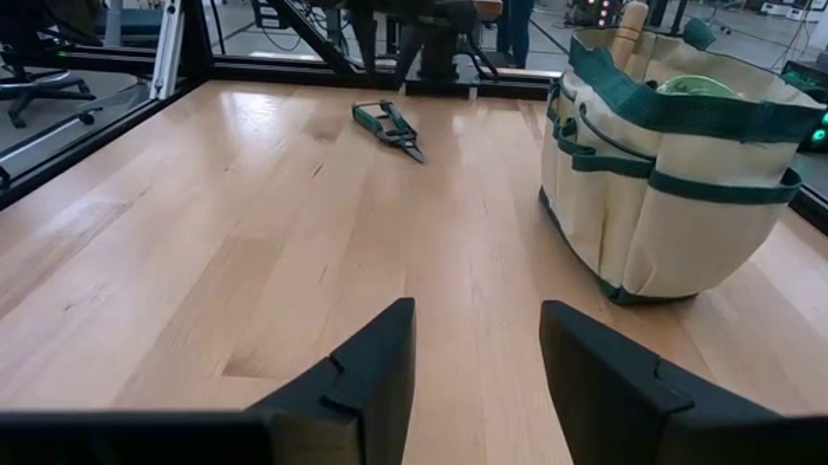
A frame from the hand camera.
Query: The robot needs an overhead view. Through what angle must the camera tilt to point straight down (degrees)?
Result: 56°
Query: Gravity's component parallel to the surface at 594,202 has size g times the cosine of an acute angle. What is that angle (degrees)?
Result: 7°
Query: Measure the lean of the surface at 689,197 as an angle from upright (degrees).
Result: 0°
